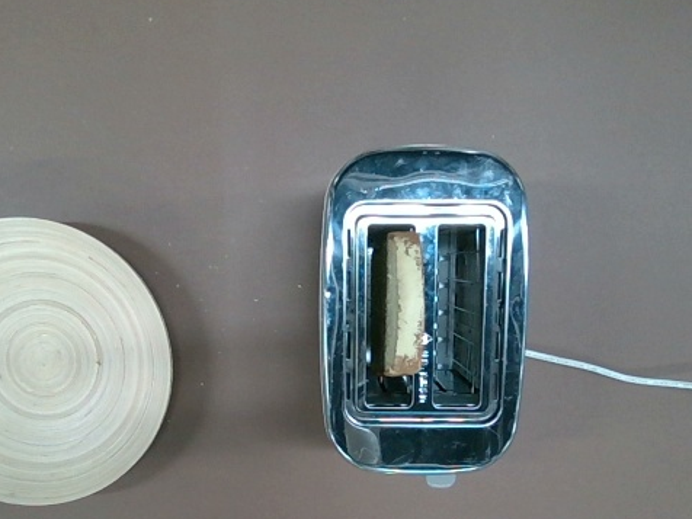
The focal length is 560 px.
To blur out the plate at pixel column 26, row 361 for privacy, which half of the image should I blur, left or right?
Left
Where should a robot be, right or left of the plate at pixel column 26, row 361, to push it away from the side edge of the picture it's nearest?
Left
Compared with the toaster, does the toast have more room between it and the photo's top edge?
No
